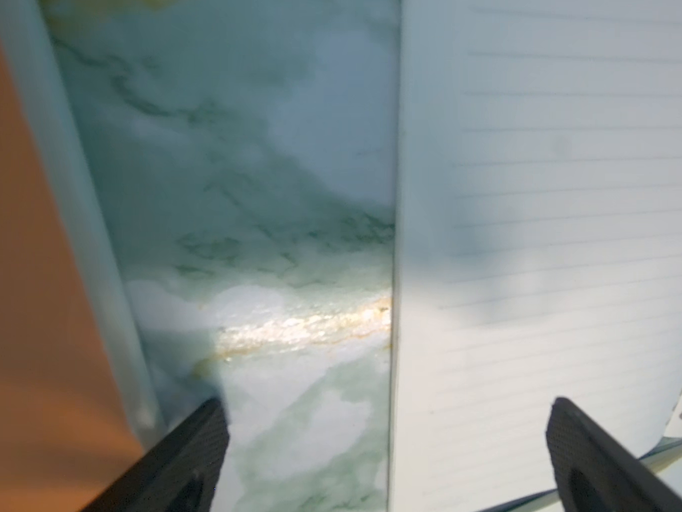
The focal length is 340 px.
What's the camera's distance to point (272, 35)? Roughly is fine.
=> 65 mm.
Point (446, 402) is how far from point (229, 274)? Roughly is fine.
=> 87 mm.
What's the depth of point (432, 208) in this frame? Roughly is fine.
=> 88 mm.
